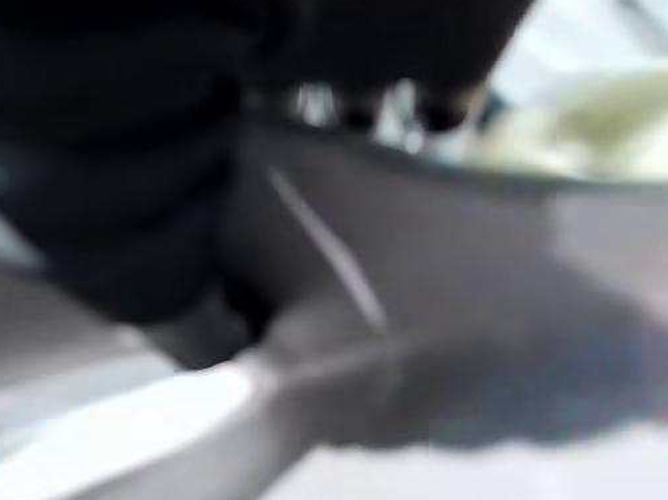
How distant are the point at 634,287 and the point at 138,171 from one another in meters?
0.14

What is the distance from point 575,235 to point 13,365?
0.17 metres

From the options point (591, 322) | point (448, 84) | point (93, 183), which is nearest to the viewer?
point (93, 183)

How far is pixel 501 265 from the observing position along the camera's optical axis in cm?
13.4

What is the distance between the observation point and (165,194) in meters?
0.07

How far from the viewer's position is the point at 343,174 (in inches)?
4.94

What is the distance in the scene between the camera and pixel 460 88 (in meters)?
0.10

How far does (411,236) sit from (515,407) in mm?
65

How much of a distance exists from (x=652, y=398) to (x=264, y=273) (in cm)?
12.6

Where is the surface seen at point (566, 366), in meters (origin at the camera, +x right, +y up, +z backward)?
(0.075, -0.038, -0.135)

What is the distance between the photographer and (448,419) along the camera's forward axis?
132mm

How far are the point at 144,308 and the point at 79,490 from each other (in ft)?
0.31

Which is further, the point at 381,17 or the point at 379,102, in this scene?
the point at 379,102

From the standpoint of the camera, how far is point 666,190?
13.1 cm

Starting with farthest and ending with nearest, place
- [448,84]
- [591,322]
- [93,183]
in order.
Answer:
[591,322]
[448,84]
[93,183]

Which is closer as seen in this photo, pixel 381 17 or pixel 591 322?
pixel 381 17

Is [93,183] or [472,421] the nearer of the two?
[93,183]

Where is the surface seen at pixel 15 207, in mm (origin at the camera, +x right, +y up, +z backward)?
(-47, 6, -61)

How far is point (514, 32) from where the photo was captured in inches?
3.53

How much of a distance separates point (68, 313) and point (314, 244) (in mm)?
71

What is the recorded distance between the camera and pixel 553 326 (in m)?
0.14

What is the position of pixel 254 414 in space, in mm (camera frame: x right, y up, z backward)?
(-29, -61, -149)

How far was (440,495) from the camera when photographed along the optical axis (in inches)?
4.53
